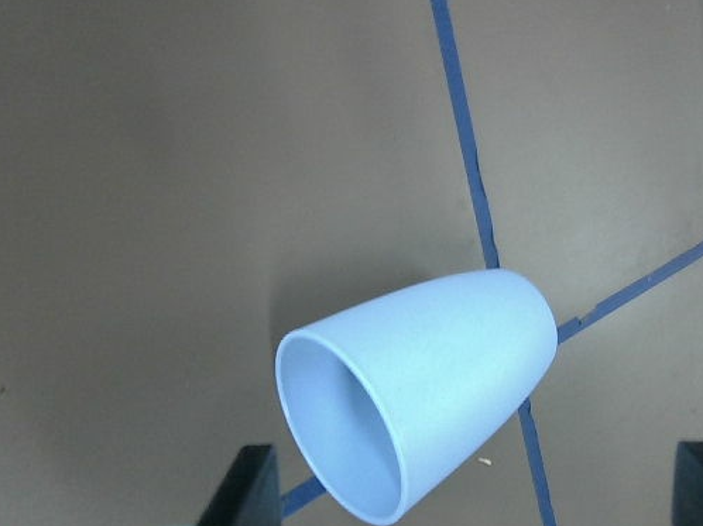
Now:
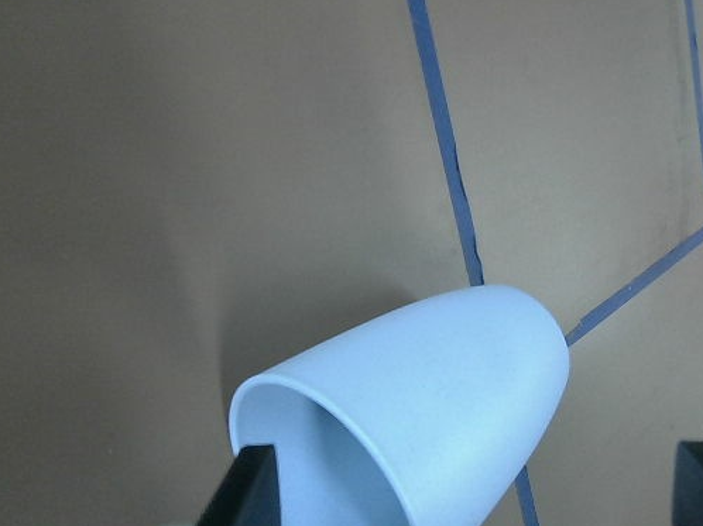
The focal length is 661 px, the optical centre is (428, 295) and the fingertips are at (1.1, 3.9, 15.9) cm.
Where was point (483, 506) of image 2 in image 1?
[463, 445]
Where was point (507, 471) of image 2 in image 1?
[487, 419]
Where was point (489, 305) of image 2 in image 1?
[486, 286]
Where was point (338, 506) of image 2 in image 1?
[353, 437]
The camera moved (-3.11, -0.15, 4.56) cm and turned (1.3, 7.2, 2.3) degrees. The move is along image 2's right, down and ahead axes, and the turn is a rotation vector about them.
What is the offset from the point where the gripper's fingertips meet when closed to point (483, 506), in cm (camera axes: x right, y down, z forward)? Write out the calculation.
Same point in image 1: (463, 445)
Lens distortion: small
With the camera's turn undone = (463, 445) rotated by (-1.3, -7.2, -2.3) degrees = (386, 461)
Parallax in x = 386 - 483 = -97 px
Pixels from centre = 386 - 428 = -42 px
Depth = (focal length * move right - pixels from centre * move ahead) / parallax = (661 * (-3.11) - (-42) * 4.56) / (-97) = (-2055.71 - (-191.52)) / (-97) = -1864.19 / (-97) = 19.2 cm
Right of the camera = (x - centre x) * depth / focal length = (483 - 428) * 19.2 / 661 = 1.6 cm
Down from the camera = (y - centre y) * depth / focal length = (506 - 295) * 19.2 / 661 = 6.1 cm
From the fingertips = (right, down, depth) - fingertips = (1.6, 6.1, 19.2) - (1.1, 3.9, 15.9) = (0.5, 2.2, 3.3) cm
Would the fingertips close on that exact spot? no
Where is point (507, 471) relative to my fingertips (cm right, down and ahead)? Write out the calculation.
Same point in image 1: (487, 419)
Lens distortion: small
With the camera's turn undone = (487, 419) rotated by (-1.3, -7.2, -2.3) degrees = (409, 433)
Parallax in x = 409 - 507 = -98 px
Pixels from centre = 409 - 428 = -19 px
Depth = (focal length * move right - pixels from centre * move ahead) / parallax = (661 * (-3.11) - (-19) * 4.56) / (-98) = (-2055.71 - (-86.64)) / (-98) = -1969.07 / (-98) = 20.1 cm
Right of the camera = (x - centre x) * depth / focal length = (507 - 428) * 20.1 / 661 = 2.4 cm
Down from the camera = (y - centre y) * depth / focal length = (471 - 295) * 20.1 / 661 = 5.4 cm
From the fingertips = (right, down, depth) - fingertips = (2.4, 5.4, 20.1) - (1.1, 3.9, 15.9) = (1.3, 1.5, 4.2) cm
Would the fingertips close on that exact spot? no
